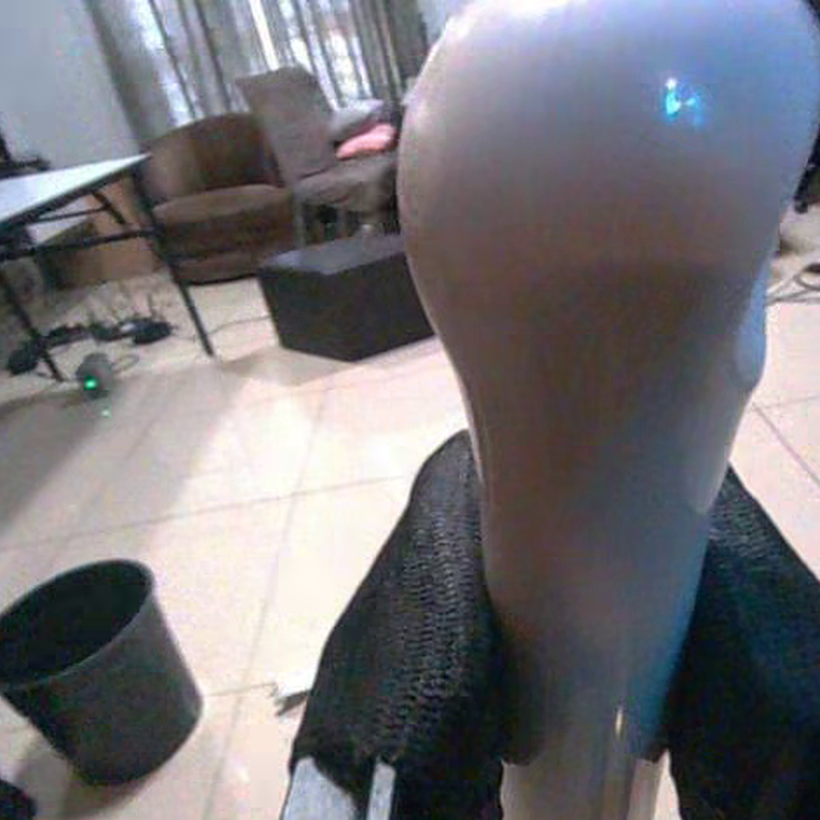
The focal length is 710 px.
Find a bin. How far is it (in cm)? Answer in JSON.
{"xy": [86, 669], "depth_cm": 87.0}
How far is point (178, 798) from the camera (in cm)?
94.7
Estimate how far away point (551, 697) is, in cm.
6.5
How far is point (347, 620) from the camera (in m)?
0.07
